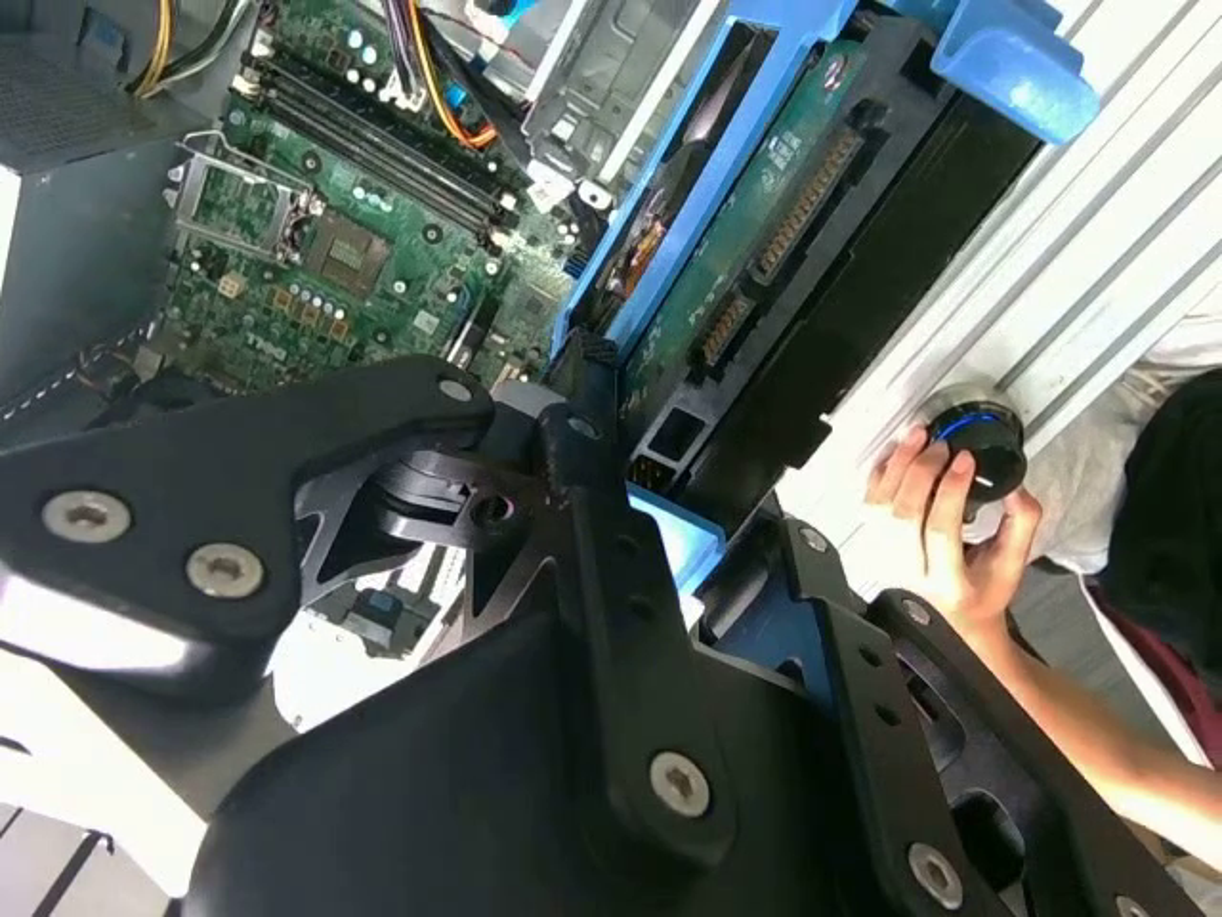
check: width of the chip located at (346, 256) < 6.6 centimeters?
yes

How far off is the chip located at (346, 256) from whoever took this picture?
44.3 centimeters

